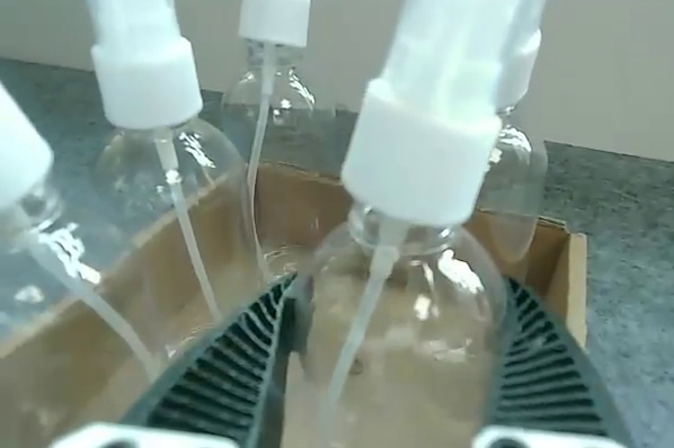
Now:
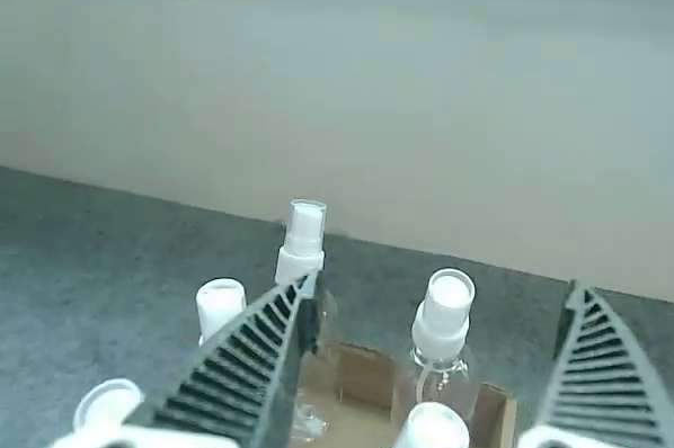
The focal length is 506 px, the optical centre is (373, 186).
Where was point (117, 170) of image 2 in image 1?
[78, 43]
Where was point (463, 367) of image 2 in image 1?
[522, 139]
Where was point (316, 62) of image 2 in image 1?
out of view
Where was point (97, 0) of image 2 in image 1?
out of view
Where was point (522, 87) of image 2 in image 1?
out of view
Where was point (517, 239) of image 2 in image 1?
[559, 97]
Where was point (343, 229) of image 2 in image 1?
[343, 101]
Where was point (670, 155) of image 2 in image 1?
out of view
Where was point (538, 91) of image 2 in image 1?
out of view
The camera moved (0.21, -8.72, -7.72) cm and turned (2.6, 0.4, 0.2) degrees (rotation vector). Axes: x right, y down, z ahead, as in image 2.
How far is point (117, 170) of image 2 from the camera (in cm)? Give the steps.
In image 1: (78, 43)
Lens distortion: small
Without the rotation = (78, 43) rotated by (-2.6, -0.4, -0.2) degrees = (76, 68)
Shift in y = 68 - 170 = -102 px
Pixels from centre = 68 - 186 = -118 px
Depth = (focal length * move down - pixels from centre * move ahead) / shift = (506 * (-8.72) - (-118) * (-7.72)) / (-102) = (-4412.32 - 910.96) / (-102) = -5323.28 / (-102) = 52.2 cm
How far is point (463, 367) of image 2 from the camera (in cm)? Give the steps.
In image 1: (522, 139)
Lens distortion: small
Without the rotation = (522, 139) rotated by (-2.6, -0.4, -0.2) degrees = (518, 162)
Shift in y = 162 - 367 = -205 px
Pixels from centre = 162 - 186 = -24 px
Depth = (focal length * move down - pixels from centre * move ahead) / shift = (506 * (-8.72) - (-24) * (-7.72)) / (-205) = (-4412.32 - 185.28) / (-205) = -4597.6 / (-205) = 22.4 cm
